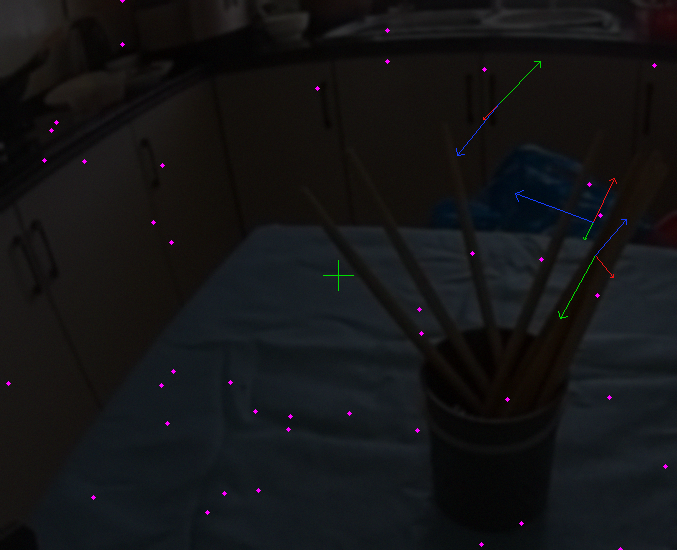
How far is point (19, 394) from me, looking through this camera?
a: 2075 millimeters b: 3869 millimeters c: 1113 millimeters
c
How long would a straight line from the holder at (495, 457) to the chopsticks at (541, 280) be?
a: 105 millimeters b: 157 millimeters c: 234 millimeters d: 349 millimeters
a
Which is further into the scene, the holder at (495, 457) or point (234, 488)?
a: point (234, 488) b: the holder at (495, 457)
a
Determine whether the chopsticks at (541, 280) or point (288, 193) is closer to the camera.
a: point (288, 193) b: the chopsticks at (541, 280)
b
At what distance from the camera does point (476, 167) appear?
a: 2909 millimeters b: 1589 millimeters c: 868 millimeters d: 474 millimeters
b
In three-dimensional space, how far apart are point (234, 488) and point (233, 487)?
1 millimeter
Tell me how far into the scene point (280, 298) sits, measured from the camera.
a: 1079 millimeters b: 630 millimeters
b
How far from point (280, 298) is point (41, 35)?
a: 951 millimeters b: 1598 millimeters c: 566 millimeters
b
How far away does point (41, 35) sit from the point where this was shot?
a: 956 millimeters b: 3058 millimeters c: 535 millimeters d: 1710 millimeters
d
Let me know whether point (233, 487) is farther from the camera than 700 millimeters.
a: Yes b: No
b
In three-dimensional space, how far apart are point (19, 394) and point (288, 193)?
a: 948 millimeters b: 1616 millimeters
a
